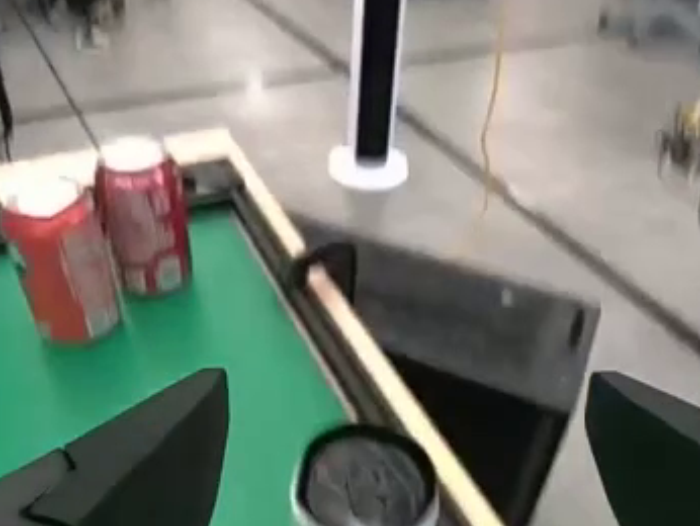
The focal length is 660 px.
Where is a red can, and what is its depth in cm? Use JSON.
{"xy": [51, 231], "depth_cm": 44.4}
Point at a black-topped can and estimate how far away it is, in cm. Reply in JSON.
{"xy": [367, 506], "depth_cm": 24.3}
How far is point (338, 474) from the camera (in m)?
0.26
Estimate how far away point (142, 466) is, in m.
0.07
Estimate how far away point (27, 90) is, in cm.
298.8
